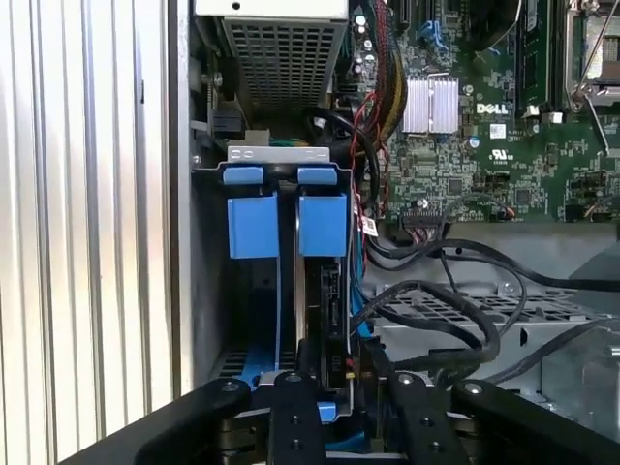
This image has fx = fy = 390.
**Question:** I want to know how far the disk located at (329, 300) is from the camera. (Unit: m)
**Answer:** approximately 0.175m

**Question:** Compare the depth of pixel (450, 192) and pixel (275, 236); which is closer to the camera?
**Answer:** pixel (275, 236)

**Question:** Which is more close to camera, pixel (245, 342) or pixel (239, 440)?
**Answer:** pixel (239, 440)

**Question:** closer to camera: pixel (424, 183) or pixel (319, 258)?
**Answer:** pixel (319, 258)

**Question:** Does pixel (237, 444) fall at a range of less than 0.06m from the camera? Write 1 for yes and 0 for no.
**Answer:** 0

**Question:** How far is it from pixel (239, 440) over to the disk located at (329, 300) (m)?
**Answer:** approximately 0.085m

